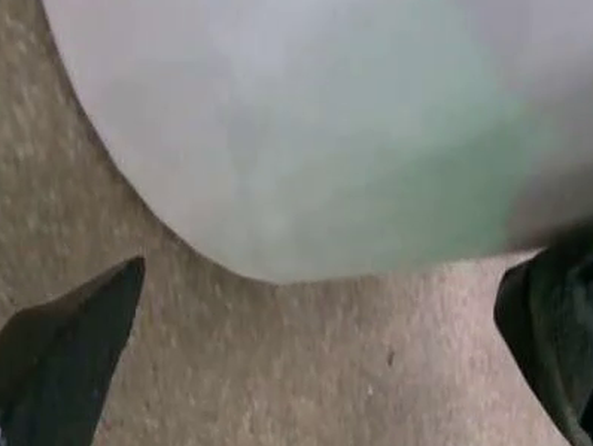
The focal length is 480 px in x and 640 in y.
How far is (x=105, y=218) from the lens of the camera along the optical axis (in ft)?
0.587

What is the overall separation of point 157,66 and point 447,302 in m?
0.264

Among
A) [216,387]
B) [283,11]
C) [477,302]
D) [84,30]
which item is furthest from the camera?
[477,302]

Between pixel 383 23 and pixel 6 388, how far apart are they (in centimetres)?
9.1

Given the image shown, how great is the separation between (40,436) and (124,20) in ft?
0.317

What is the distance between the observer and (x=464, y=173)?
12.0 cm

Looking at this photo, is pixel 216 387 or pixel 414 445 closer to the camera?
pixel 216 387

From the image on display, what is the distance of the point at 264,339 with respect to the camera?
22.5cm

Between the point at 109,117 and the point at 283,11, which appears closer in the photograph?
the point at 283,11

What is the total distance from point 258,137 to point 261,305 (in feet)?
0.326

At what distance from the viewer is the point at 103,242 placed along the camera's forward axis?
0.582 feet

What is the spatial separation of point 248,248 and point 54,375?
0.098 metres

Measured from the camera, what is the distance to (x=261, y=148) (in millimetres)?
142

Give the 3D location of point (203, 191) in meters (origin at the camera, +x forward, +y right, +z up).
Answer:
(0.163, -0.032, 0.008)

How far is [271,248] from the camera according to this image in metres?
0.171

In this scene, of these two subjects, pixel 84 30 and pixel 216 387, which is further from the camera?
pixel 216 387

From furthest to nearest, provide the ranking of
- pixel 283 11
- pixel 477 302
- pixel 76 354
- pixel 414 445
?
pixel 477 302, pixel 414 445, pixel 283 11, pixel 76 354

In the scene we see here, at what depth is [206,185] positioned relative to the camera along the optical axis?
161 millimetres

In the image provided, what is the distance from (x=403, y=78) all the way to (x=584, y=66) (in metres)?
0.037

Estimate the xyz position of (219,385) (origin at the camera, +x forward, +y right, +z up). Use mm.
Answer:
(204, -33, -53)

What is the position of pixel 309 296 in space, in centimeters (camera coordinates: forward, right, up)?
(24.8, 0.6, -2.9)

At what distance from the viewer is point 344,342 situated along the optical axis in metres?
0.263

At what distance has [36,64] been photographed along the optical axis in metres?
0.169
